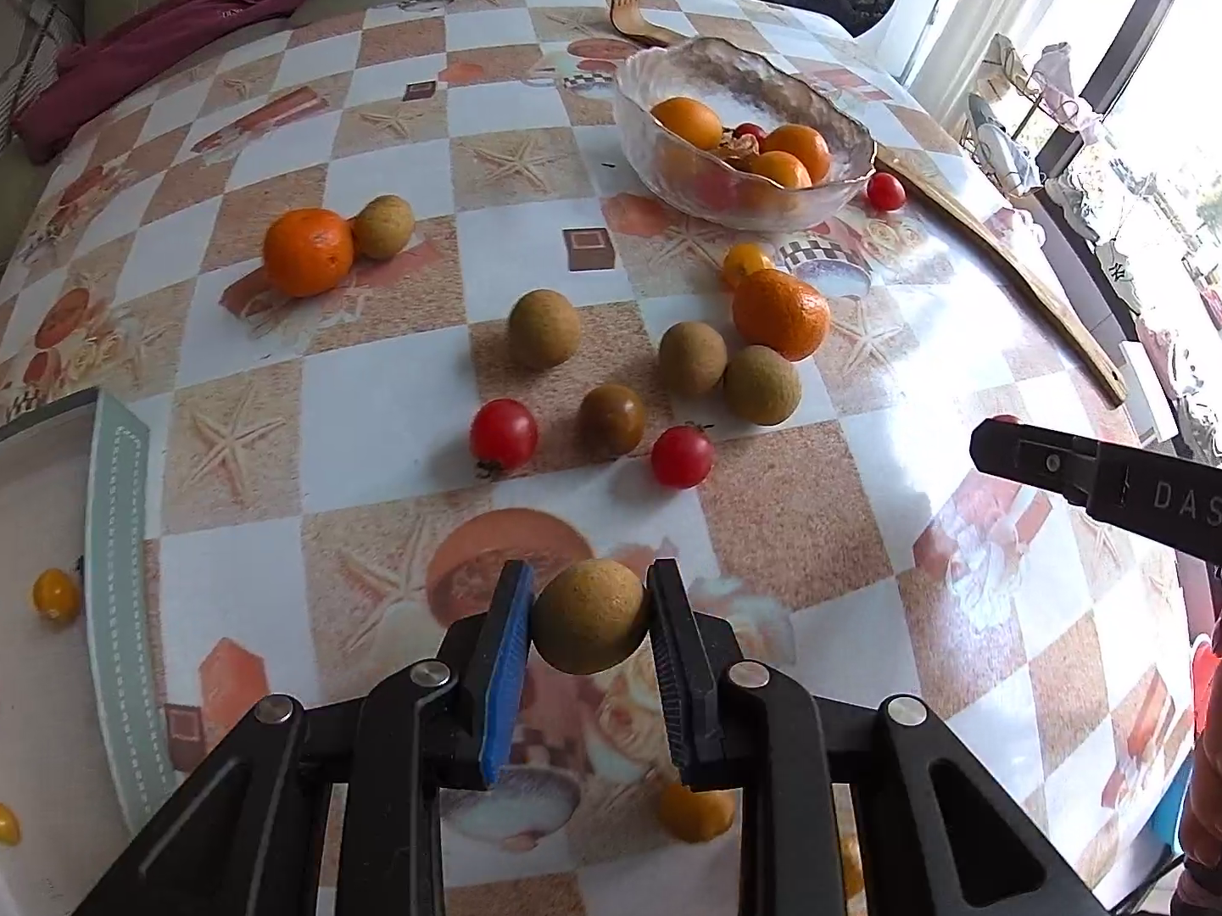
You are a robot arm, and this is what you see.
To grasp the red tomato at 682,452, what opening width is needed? ~2.0 cm
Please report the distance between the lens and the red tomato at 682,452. ~16.0 cm
